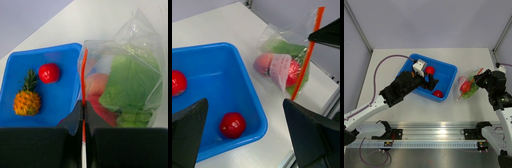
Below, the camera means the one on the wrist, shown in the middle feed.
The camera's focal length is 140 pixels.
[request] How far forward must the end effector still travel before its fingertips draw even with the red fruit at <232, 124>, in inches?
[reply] Around 3.0 in forward.
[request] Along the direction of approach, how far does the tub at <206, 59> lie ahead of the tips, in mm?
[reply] 274 mm more.
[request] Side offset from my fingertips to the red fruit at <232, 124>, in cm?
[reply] Close to 4.0 cm to the left.
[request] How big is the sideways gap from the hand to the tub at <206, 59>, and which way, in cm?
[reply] Roughly 13.9 cm to the left for the tub at <206, 59>.
